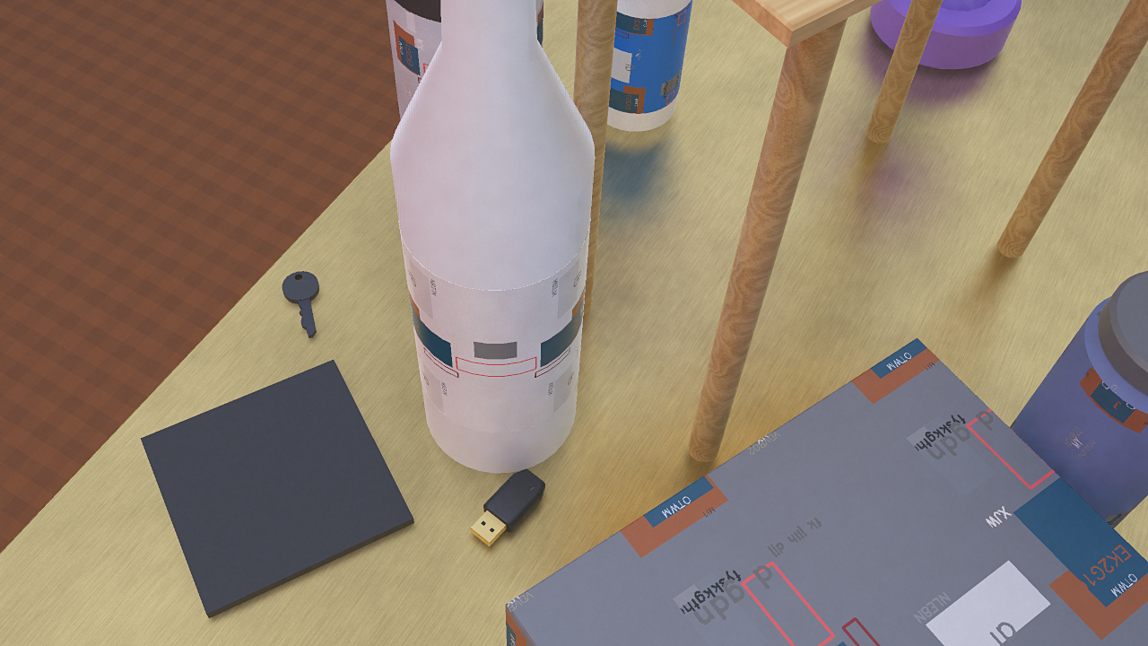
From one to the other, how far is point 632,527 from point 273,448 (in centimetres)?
19.0

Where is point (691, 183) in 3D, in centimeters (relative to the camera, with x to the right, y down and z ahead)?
(6.9, -8.2, 66.5)

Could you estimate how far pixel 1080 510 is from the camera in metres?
0.480

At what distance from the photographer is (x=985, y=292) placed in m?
0.627

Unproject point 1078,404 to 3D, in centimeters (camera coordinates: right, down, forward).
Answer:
(21.1, 3.4, 47.3)

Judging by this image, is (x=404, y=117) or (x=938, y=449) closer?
(x=404, y=117)

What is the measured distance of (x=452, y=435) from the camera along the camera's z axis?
535mm

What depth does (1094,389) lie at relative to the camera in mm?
461

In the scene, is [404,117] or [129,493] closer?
[404,117]

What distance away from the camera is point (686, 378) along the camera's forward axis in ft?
1.929

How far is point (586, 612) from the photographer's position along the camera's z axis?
44.7cm

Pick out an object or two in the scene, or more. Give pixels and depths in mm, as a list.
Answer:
- plug (508,506): 532 mm
- tile (273,486): 538 mm

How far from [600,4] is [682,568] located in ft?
0.739

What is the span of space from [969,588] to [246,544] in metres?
0.317

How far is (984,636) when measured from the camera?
0.447 metres

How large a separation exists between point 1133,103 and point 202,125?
1.433m

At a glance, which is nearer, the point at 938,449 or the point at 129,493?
the point at 938,449

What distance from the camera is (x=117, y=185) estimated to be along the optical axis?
1.709 m
